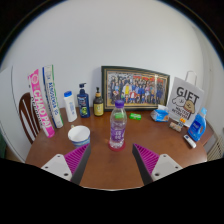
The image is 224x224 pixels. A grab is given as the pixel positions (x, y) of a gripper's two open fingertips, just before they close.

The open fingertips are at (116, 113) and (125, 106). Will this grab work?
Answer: Yes

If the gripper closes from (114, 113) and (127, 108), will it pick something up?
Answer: Yes

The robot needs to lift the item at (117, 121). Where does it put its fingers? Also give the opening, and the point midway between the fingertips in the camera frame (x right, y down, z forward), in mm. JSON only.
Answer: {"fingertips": [[113, 105], [129, 111]], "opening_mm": 72, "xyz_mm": [32, -12, 322]}

